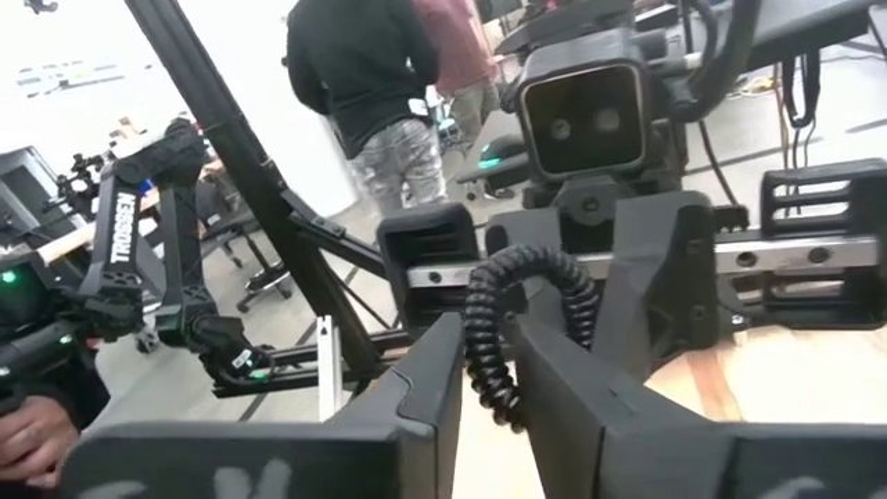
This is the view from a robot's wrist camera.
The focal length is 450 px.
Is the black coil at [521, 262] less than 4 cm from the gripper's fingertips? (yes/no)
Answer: yes
